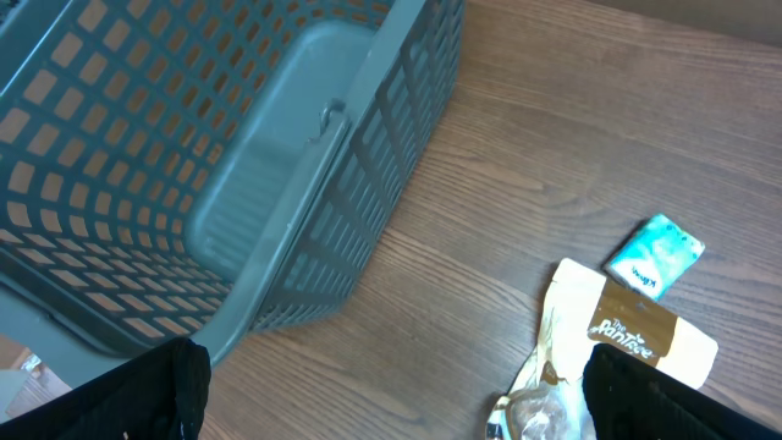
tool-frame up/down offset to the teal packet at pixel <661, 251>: down 0.12 metres
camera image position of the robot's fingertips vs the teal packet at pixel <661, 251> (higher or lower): lower
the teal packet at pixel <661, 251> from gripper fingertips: 0.38 metres
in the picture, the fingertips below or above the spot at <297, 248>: below
